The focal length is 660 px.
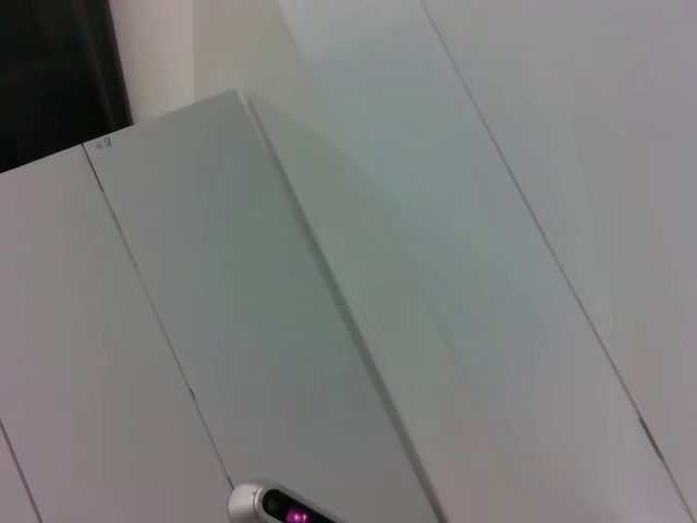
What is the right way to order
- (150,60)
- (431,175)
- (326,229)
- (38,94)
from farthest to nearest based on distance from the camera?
(38,94), (150,60), (326,229), (431,175)

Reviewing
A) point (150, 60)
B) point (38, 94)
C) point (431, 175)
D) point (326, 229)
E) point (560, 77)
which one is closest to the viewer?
point (560, 77)

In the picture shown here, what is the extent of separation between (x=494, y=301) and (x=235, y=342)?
76.6cm

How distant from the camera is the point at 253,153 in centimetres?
149.1

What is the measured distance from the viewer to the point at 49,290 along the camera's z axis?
4.656 ft

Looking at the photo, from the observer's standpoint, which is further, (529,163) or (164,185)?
(164,185)

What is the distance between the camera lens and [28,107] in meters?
4.008

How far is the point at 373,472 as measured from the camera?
1.401 meters

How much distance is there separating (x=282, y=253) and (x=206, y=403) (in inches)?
14.13

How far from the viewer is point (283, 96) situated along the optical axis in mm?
1227

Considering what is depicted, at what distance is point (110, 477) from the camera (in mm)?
1371

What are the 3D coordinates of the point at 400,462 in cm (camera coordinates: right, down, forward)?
(9.4, 42.1, 140.5)

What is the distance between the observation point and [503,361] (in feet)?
2.757

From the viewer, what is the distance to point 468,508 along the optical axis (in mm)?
1196

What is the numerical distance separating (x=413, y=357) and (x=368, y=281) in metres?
0.162

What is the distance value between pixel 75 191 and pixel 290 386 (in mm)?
636

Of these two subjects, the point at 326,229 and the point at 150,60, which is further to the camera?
the point at 150,60

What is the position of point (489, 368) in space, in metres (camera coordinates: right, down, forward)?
(0.179, 0.140, 0.886)

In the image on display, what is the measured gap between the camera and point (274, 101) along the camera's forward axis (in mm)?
1293

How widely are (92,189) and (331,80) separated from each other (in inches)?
28.73

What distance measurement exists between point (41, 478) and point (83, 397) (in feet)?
0.588

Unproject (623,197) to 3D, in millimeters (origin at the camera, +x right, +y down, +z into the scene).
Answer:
(217, -54, 540)
